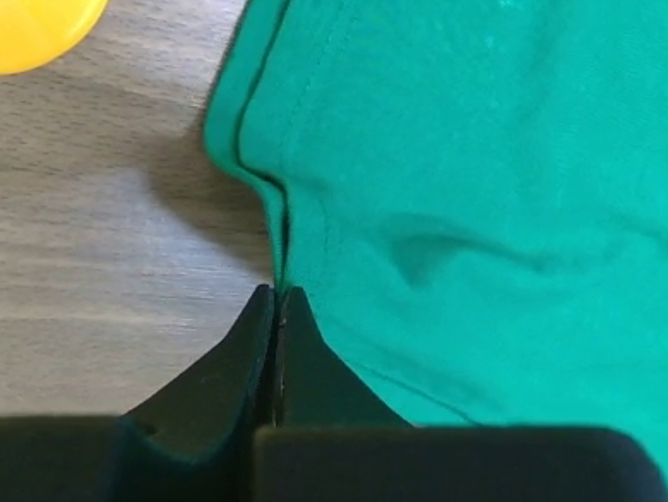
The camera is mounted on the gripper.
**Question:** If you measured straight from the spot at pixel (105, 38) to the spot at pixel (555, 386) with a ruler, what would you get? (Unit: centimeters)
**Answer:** About 23.3 cm, straight-line.

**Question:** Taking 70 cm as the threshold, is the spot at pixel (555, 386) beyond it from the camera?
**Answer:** No

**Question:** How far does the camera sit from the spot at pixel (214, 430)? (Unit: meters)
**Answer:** Around 0.074 m.

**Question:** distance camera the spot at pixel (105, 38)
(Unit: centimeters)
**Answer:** Close to 15.9 cm.

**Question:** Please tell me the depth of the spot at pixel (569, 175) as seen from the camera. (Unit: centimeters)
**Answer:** That's 23.7 cm.

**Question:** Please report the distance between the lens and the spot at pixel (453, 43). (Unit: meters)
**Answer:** Estimated at 0.199 m.

